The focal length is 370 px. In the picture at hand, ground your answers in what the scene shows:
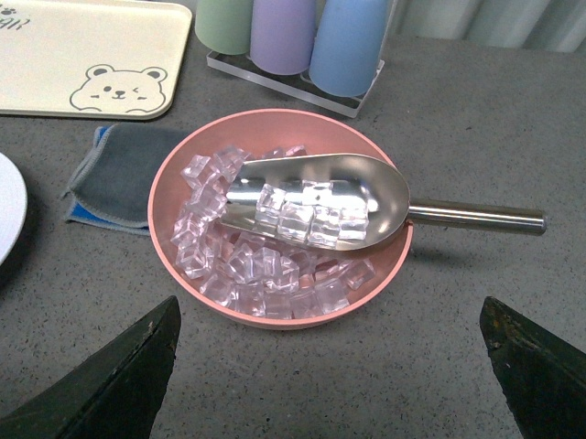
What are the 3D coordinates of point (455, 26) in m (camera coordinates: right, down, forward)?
(0.282, -0.343, 0.628)

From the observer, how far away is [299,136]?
34.3 cm

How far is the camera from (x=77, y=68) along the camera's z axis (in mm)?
479

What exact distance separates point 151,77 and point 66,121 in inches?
4.77

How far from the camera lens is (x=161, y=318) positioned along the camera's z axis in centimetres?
8.6

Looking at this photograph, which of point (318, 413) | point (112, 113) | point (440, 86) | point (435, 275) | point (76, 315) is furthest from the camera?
point (440, 86)

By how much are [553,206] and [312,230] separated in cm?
32.6

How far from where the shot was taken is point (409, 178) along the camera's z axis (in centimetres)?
42.7

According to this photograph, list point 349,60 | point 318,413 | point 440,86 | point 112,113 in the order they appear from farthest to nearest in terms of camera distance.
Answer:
point 440,86 > point 112,113 > point 349,60 > point 318,413

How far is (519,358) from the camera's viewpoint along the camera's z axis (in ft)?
0.277

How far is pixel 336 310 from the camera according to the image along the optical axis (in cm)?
25.6

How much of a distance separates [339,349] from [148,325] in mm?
249

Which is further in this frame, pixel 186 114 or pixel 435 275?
pixel 186 114

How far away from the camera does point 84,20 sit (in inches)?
21.29

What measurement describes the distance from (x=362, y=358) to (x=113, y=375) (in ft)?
0.877

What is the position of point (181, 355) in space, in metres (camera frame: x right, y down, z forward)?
(-0.090, 0.106, 0.292)

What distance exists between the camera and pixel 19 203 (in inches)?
12.69

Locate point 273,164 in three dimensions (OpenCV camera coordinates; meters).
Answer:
(-0.017, -0.050, 0.303)

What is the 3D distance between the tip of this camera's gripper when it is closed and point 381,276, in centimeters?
17.6

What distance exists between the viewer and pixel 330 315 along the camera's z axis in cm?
24.0

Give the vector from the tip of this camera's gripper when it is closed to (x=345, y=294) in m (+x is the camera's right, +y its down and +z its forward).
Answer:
(0.033, 0.033, 0.183)

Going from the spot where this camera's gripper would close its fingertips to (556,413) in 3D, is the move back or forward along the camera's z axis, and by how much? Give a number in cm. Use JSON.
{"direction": "back", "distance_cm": 2.5}

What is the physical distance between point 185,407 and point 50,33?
1.792ft

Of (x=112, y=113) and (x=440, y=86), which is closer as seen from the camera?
(x=112, y=113)

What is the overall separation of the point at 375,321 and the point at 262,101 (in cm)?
31.6

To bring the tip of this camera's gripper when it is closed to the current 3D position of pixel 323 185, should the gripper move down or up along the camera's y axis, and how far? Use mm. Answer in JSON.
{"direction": "up", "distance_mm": 54}

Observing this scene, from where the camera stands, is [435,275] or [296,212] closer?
[296,212]
